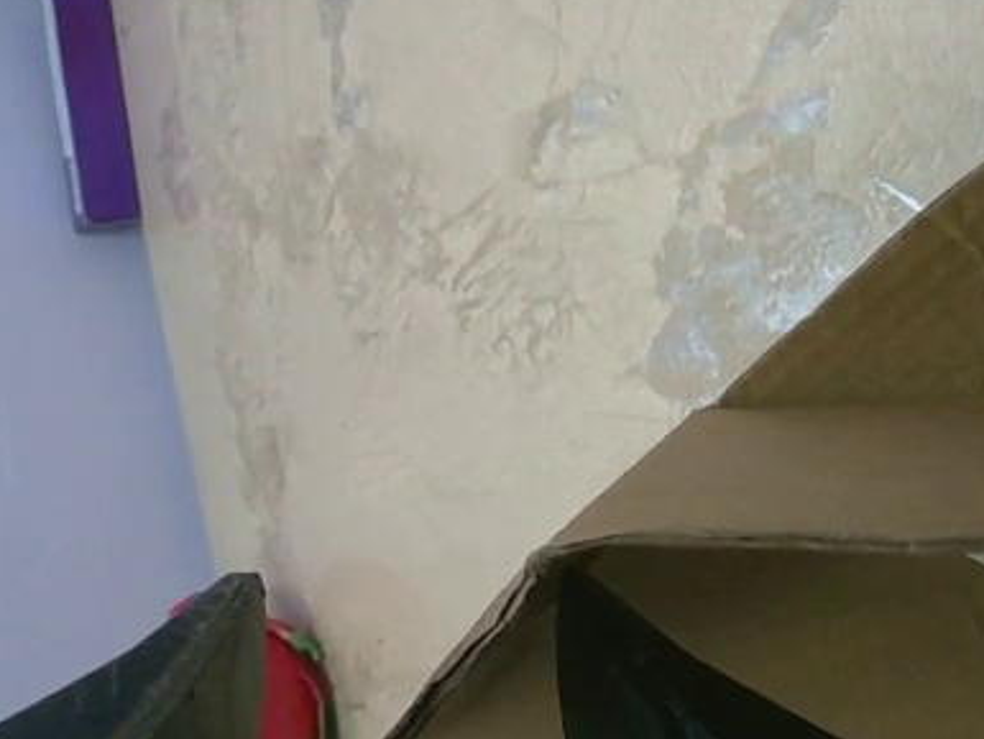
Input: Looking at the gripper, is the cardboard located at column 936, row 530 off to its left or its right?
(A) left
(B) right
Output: (B) right
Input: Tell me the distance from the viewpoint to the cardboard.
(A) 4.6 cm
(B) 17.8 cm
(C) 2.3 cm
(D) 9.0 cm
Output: (D) 9.0 cm
